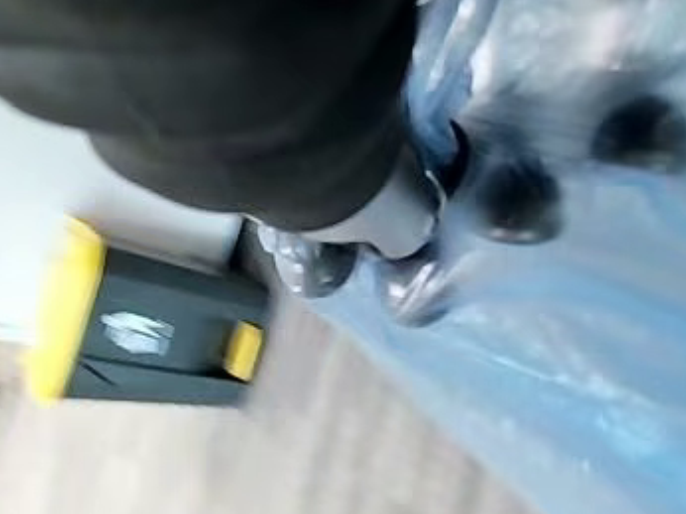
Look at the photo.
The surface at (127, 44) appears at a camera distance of 7.8 cm.
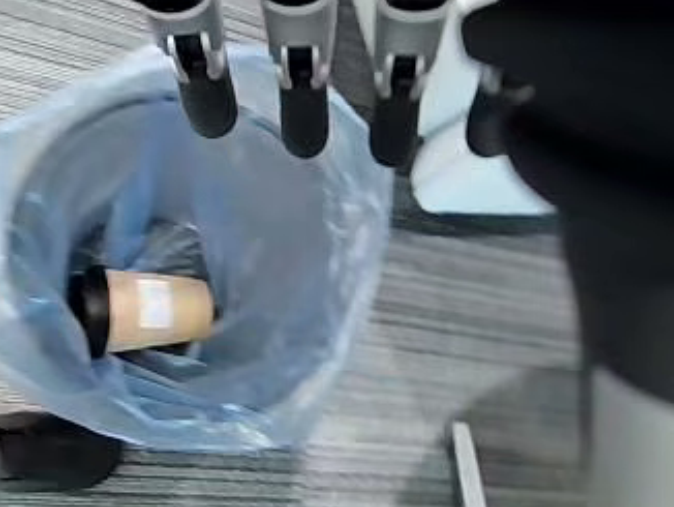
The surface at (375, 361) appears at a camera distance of 65.8 cm.
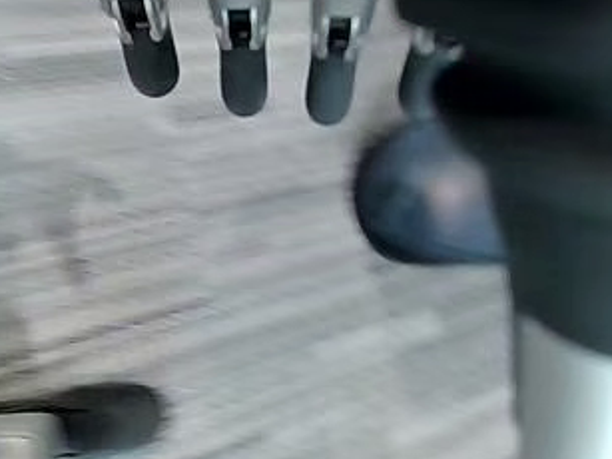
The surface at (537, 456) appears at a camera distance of 8.6 cm.
